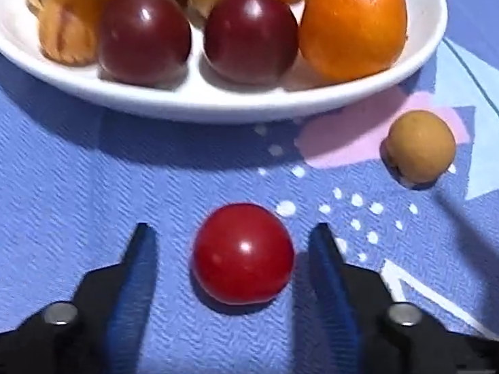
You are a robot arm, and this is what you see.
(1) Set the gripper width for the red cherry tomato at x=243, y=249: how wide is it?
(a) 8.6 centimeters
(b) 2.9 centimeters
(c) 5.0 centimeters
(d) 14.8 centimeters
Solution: b
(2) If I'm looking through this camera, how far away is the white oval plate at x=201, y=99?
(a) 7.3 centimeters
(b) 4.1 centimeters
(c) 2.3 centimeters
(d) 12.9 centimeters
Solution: d
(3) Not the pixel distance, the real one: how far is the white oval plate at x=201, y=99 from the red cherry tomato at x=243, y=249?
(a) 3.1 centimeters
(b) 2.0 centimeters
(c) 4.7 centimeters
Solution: c
